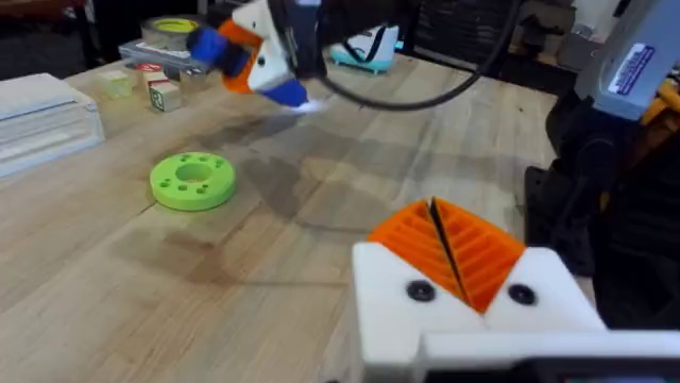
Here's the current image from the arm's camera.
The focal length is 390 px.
width (the lime-green disc located at column 192, row 179) - 8.6 centimetres
the dark screw located at column 421, row 292-the lime-green disc located at column 192, row 179 closer to camera - the dark screw
